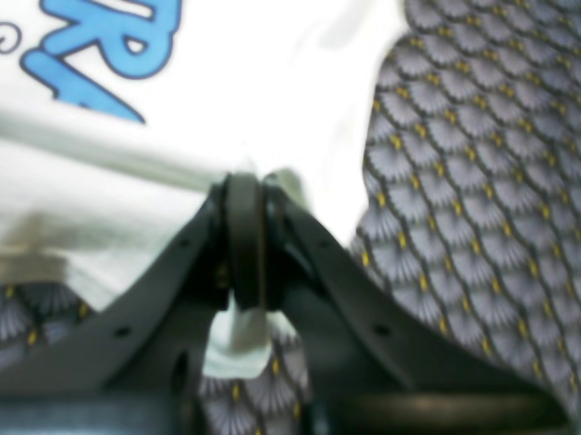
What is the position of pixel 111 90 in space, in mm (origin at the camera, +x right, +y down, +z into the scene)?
(-105, -74, 184)

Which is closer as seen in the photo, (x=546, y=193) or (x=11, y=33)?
(x=11, y=33)

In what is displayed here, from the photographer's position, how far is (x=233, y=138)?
0.187 meters

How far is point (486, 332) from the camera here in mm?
233

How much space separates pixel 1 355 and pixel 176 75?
7.18 inches

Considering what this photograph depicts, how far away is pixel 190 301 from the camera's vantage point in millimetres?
73

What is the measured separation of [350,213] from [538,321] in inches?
6.09

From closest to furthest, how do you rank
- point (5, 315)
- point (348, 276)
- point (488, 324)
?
point (348, 276) < point (5, 315) < point (488, 324)

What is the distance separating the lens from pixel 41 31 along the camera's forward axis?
0.178 metres

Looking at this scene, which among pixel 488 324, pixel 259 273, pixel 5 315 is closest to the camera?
pixel 259 273

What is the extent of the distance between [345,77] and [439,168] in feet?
0.294

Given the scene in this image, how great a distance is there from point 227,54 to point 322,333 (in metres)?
0.189

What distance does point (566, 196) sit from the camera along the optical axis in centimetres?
26.4

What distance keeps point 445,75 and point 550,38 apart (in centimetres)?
10.3

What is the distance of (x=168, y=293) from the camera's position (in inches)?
2.56

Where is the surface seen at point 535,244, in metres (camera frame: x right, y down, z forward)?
(0.172, 0.019, 0.252)

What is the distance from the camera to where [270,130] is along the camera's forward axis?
0.639 ft

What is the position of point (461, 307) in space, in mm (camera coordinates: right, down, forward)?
(112, 59, 231)

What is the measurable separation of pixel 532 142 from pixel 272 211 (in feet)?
0.825

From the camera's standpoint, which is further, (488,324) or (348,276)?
(488,324)

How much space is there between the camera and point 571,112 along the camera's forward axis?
0.274 meters

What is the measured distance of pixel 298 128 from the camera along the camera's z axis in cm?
20.3

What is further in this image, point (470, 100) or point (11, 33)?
point (470, 100)
